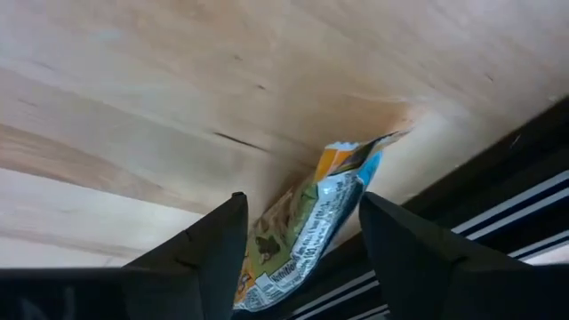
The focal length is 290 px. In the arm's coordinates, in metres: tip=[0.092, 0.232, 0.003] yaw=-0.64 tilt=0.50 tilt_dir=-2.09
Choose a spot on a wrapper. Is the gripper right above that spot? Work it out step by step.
Wrapper: at (311, 226)
Spot straight below the gripper: (310, 207)
Error right in the picture ≈ -0.002 m
Error up in the picture ≈ 0.007 m (as if seen from straight overhead; perspective puts the point's pixel below the landing spot)
Picture right, in the arm's axes = (cos(yaw), sin(yaw)) = (cos(-0.64), sin(-0.64)) = (0.802, -0.597)
Picture up, in the arm's axes = (-sin(yaw), cos(yaw)) = (0.597, 0.802)
Move = error right · picture right + error up · picture up = -0.002 · (0.802, -0.597) + 0.007 · (0.597, 0.802) = (0.003, 0.007) m
Target = tip + move = (0.092, 0.232) + (0.003, 0.007) = (0.095, 0.239) m
Length of the move = √(0.003² + 0.007²) = 0.008 m
Lined up (within 0.02 m)? 0.008 < 0.02, so yes
